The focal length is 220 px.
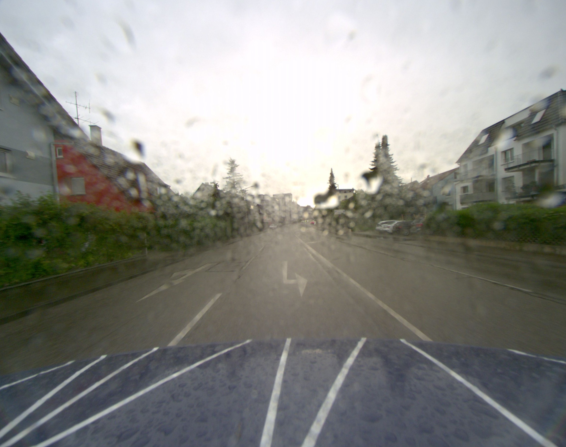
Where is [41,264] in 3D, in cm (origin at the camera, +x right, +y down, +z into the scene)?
(-681, 116, 647)

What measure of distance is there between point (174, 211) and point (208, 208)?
8463 millimetres

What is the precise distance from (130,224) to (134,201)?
9.96 meters

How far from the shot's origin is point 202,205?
80.2 ft

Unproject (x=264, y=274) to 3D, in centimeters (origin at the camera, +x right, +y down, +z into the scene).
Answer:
(-63, 179, 772)

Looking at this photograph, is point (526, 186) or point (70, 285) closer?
point (70, 285)

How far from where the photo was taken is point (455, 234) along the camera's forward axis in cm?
1291

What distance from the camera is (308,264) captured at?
924cm

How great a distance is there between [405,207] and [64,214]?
52336 mm

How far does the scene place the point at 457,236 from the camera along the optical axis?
1279 cm

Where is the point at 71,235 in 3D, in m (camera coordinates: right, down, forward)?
(-6.73, 0.39, 7.29)

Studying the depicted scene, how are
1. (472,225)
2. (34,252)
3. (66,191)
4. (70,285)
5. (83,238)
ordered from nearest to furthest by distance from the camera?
1. (34,252)
2. (70,285)
3. (83,238)
4. (472,225)
5. (66,191)

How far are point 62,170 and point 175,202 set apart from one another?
8.83 meters

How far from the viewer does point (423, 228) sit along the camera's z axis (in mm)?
15907

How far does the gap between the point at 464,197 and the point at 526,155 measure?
700 centimetres

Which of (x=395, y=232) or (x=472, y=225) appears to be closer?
(x=472, y=225)

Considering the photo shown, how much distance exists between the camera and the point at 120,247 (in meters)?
9.32

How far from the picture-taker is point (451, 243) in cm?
1326

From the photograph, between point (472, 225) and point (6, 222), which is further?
point (472, 225)

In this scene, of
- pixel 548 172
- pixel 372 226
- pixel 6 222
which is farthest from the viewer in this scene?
pixel 372 226

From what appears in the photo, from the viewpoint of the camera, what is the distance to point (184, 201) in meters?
16.4

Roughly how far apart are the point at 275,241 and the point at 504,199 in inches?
973

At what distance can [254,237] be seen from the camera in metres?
32.0
